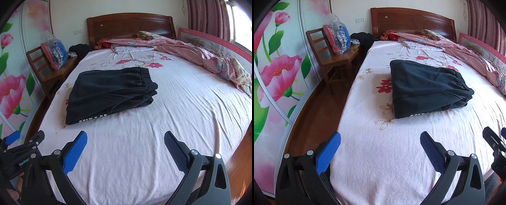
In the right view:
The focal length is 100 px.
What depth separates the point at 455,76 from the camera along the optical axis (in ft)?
0.95

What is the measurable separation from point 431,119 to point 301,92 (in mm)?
1288

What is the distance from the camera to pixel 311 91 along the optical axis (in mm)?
1072

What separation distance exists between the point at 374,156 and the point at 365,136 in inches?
2.18

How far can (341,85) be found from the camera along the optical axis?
131.3 centimetres

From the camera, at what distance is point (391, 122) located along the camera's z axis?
24.8 centimetres

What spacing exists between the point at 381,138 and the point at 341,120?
130 millimetres

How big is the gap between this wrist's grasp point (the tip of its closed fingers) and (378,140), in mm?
97

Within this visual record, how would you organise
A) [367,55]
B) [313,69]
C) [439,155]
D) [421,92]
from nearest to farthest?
[439,155] → [421,92] → [367,55] → [313,69]

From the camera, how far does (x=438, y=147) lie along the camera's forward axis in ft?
0.24

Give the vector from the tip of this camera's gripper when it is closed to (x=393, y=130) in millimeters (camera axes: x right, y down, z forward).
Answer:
(33, 25, 102)

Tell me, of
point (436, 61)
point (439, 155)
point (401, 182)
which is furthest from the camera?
point (436, 61)

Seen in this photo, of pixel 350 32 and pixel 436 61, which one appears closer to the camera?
pixel 436 61

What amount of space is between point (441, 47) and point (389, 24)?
41.95 inches

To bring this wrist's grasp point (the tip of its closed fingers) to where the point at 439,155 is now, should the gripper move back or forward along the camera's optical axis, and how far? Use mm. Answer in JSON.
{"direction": "back", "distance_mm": 66}

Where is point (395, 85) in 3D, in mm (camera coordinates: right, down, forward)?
(47, -62, 280)

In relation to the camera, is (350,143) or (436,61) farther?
(436,61)

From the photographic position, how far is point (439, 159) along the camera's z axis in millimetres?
63

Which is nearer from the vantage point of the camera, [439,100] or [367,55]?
[439,100]

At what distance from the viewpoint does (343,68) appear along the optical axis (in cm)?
125.7

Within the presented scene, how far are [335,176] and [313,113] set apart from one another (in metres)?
1.12

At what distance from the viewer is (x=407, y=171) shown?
6.33 inches

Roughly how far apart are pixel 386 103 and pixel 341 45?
3.505 feet

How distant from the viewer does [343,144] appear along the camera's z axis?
0.21 metres

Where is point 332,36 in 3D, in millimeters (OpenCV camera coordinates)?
(-553, -811, 807)

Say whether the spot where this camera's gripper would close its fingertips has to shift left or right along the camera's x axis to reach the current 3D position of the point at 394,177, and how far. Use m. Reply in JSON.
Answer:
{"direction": "right", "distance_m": 0.031}

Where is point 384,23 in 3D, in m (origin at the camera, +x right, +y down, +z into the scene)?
(0.076, -1.480, 1.264)
